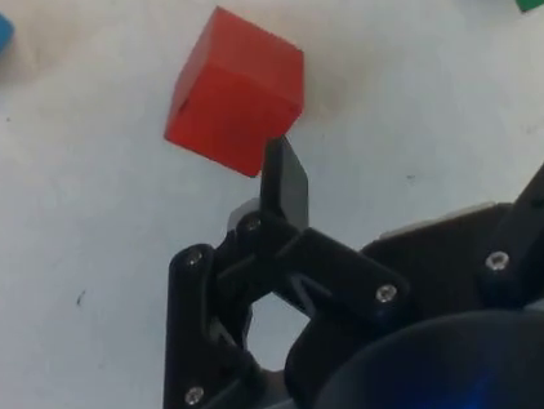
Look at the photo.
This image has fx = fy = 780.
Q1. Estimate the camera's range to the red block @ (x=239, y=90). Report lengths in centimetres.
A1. 34.6

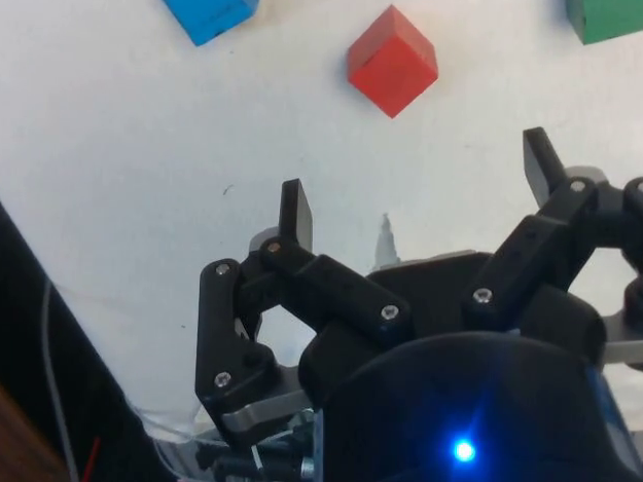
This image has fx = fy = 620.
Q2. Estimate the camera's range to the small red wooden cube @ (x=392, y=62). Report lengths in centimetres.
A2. 45.4

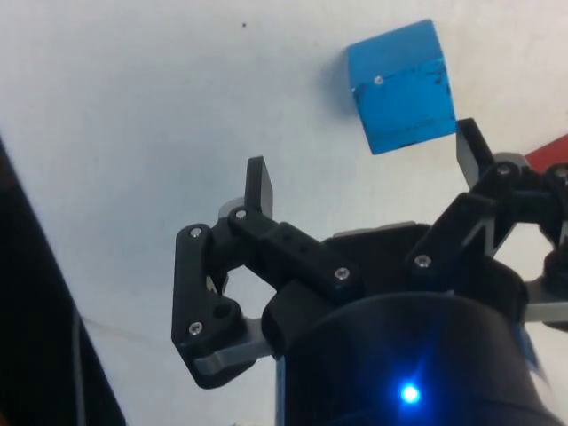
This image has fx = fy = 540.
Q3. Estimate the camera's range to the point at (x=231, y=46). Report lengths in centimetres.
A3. 33.1

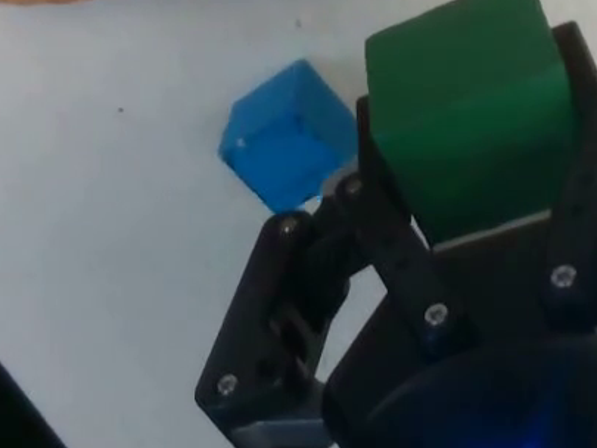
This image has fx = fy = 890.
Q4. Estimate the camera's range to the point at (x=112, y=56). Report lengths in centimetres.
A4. 47.9

